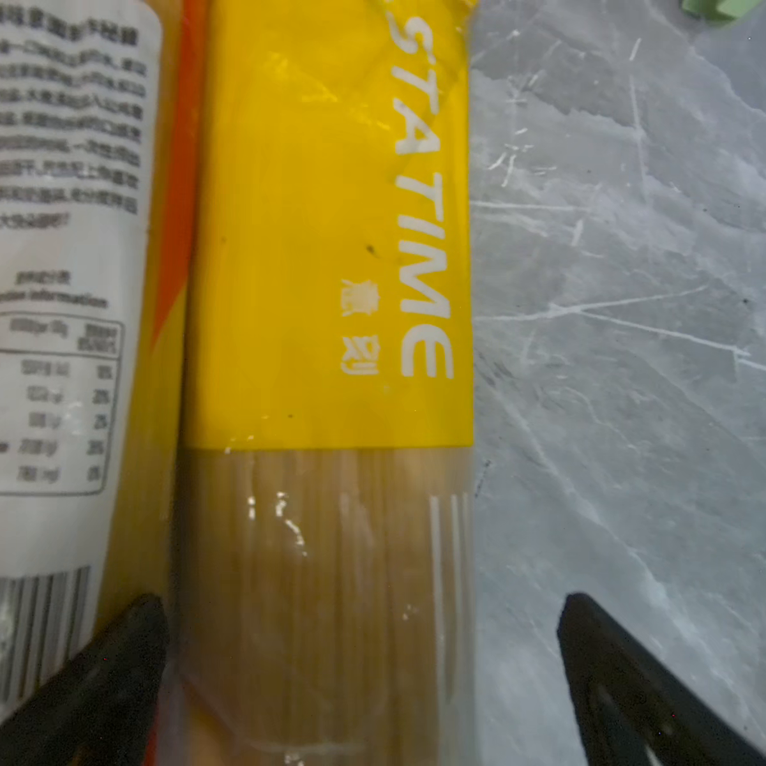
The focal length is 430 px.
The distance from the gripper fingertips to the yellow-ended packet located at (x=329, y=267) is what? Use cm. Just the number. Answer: 7.4
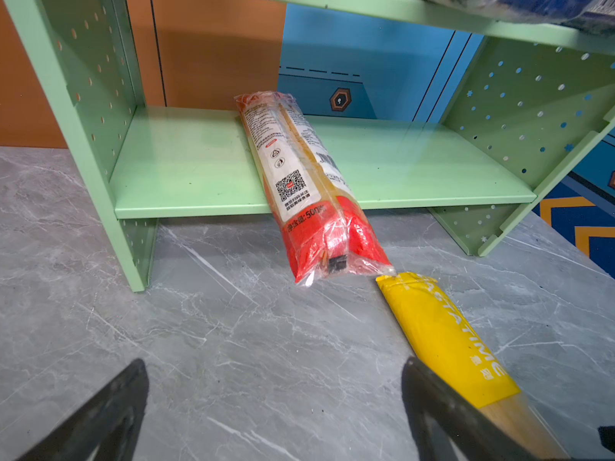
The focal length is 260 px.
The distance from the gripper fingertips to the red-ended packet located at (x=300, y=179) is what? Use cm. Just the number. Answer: 14.9
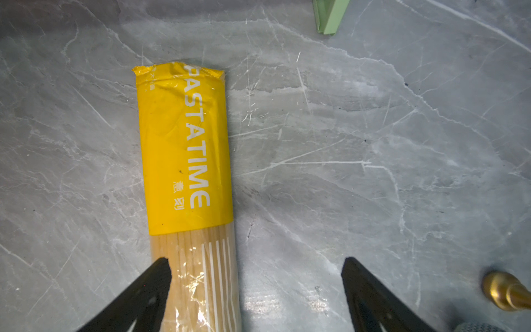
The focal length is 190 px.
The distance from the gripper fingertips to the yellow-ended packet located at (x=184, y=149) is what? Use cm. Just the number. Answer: 10.5
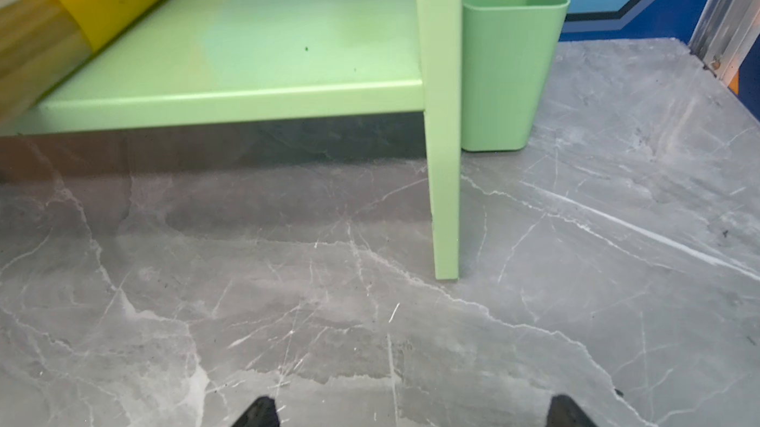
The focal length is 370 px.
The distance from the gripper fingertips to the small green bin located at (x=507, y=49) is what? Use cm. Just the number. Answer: 19.1
